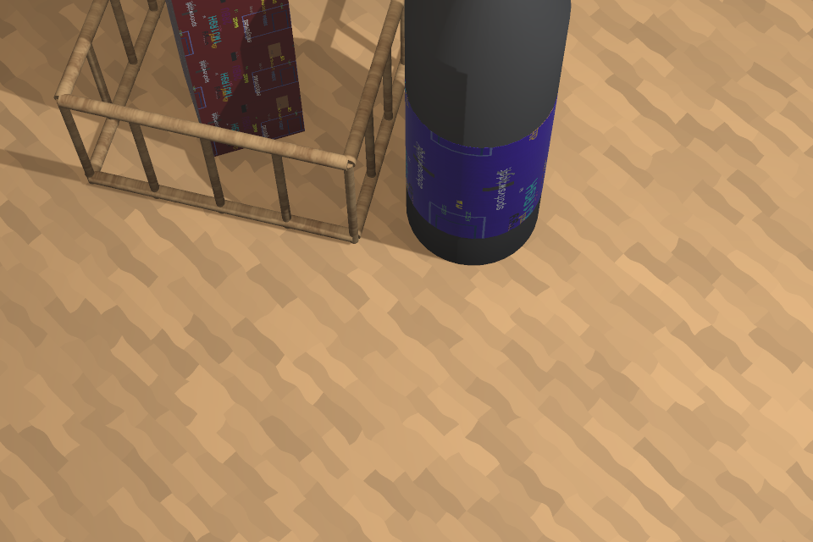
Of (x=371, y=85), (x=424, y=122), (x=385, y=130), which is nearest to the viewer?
(x=424, y=122)

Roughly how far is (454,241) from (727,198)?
0.191 meters

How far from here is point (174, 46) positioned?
1078mm

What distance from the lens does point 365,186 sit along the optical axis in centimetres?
101.9

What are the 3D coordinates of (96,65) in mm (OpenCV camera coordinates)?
(-197, -131, 981)

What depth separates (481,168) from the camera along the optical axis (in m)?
0.886

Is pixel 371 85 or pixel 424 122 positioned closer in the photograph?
pixel 424 122

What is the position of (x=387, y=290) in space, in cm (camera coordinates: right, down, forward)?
(-1.2, 1.3, 99.8)

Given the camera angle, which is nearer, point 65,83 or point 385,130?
point 65,83

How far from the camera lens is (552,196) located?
1027 mm

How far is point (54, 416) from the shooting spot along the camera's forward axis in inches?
37.92

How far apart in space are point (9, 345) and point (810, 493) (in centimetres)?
50.8

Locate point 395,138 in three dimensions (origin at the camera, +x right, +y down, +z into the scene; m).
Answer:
(-0.007, -0.090, 1.046)

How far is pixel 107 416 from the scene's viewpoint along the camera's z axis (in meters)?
0.963

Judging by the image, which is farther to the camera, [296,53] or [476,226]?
[296,53]

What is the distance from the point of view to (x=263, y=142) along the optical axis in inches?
36.28

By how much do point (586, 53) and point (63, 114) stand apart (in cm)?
36.2

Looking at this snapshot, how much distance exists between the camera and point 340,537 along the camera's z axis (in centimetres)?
93.0

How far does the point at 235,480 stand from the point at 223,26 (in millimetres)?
275

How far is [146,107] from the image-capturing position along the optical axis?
1057 mm

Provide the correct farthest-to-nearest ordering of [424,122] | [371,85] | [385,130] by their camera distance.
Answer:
[385,130] > [371,85] > [424,122]

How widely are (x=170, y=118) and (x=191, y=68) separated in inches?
1.39

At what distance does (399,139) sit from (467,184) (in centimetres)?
15.1
